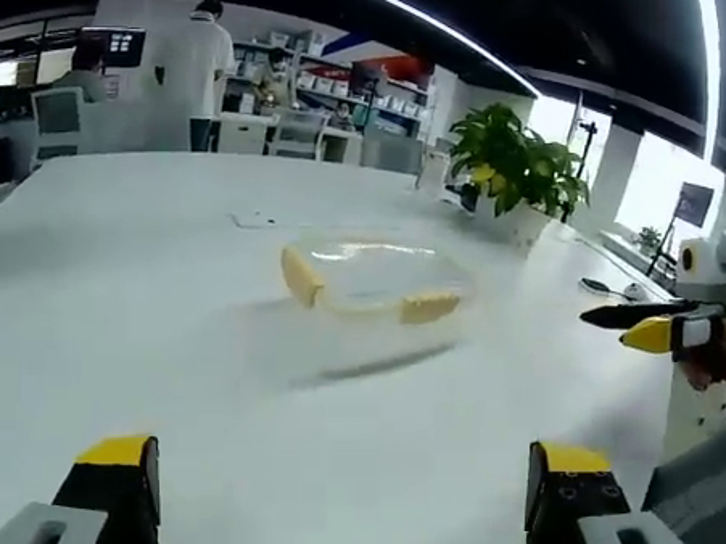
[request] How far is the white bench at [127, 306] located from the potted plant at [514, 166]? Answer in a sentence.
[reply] The actual distance between the white bench at [127, 306] and the potted plant at [514, 166] is close to 76.7 centimetres.
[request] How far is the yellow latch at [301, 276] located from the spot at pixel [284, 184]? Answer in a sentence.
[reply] The actual distance between the yellow latch at [301, 276] and the spot at pixel [284, 184] is close to 56.3 centimetres.
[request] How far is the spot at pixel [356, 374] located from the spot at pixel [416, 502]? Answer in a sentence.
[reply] The actual distance between the spot at pixel [356, 374] and the spot at pixel [416, 502] is close to 11.9 centimetres.
